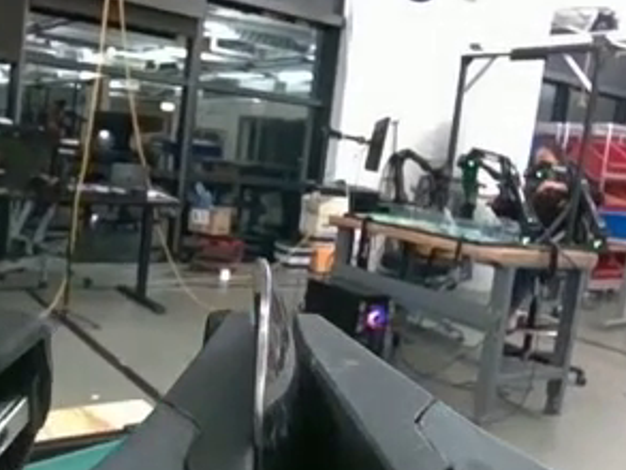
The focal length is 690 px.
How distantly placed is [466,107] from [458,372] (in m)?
1.62

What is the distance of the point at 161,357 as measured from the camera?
145.11 inches

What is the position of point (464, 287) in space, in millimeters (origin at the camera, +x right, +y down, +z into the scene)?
(779, 273, 3785)

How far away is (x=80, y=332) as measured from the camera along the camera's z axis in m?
3.92

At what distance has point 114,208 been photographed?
190.96 inches

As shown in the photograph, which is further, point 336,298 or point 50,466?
point 336,298

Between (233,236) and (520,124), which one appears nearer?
(520,124)

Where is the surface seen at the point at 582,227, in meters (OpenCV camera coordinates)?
(1.305, -0.038, 3.607)

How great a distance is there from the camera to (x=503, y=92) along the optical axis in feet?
14.80

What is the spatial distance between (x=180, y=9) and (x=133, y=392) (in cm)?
314.8

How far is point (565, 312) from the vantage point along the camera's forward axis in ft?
12.32

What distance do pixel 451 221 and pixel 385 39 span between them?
230.8 centimetres

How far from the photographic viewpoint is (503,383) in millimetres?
3805

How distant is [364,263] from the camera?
409.8 centimetres

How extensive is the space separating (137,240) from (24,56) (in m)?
1.53

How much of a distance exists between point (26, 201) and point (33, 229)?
0.990ft

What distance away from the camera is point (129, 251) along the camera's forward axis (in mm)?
5090

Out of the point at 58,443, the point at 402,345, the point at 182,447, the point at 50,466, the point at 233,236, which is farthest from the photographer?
the point at 233,236

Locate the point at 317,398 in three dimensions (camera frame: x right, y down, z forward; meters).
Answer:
(0.000, 0.019, 0.083)

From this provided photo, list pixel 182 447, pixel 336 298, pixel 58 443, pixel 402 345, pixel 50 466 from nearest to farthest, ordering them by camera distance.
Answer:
1. pixel 182 447
2. pixel 50 466
3. pixel 58 443
4. pixel 336 298
5. pixel 402 345

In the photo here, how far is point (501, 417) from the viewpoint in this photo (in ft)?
11.62

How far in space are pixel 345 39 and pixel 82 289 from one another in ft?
9.55

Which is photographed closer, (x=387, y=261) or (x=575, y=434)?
(x=575, y=434)
